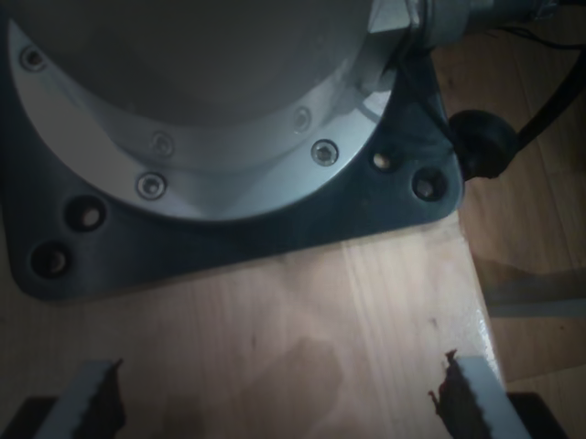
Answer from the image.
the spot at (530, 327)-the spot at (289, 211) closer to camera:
The spot at (289, 211)
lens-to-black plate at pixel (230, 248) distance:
0.18 meters
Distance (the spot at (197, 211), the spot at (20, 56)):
0.07 meters
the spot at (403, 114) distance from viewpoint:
0.19 meters
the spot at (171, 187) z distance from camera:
0.17 meters
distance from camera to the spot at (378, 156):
0.19 meters
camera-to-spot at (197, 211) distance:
0.17 meters
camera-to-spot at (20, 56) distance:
0.17 meters
